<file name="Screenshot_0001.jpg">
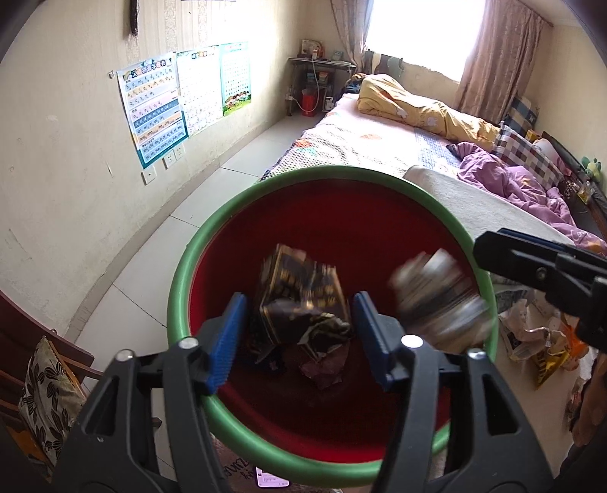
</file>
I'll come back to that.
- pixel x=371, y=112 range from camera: 137 cm.
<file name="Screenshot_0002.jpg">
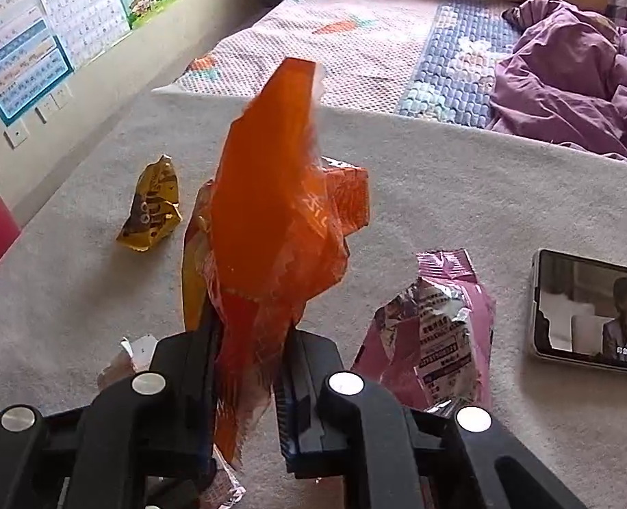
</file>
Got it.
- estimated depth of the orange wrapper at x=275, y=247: 8 cm.
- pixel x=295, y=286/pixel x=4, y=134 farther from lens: Pixel x=4, y=134.
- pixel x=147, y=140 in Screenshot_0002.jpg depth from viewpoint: 35 cm.
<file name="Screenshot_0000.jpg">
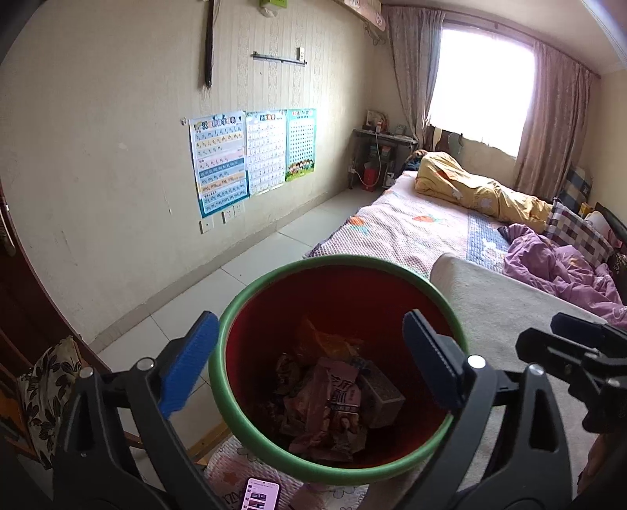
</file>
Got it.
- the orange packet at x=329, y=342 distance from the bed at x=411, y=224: 100 cm.
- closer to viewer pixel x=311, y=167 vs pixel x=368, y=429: Pixel x=368, y=429.
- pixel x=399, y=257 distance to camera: 91 cm.
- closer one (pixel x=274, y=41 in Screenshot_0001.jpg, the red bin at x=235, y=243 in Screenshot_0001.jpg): The red bin at x=235, y=243 in Screenshot_0001.jpg.
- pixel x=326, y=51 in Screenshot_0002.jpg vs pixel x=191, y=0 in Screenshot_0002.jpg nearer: Pixel x=326, y=51 in Screenshot_0002.jpg.
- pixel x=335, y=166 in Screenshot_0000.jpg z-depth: 233 cm.
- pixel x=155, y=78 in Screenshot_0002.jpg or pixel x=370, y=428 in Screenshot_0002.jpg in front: Pixel x=370, y=428 in Screenshot_0002.jpg.
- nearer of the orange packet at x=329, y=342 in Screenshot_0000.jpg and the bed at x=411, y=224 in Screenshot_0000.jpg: The orange packet.
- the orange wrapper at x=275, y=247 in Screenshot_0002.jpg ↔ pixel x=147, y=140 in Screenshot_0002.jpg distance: 33 cm.
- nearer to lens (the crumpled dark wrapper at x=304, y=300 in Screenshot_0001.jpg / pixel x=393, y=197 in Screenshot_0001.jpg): The crumpled dark wrapper at x=304, y=300 in Screenshot_0001.jpg.
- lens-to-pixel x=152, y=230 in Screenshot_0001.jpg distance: 119 cm.
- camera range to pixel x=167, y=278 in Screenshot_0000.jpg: 118 cm.
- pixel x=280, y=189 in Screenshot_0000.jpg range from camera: 178 cm.
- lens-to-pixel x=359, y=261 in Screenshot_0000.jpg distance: 27 cm.
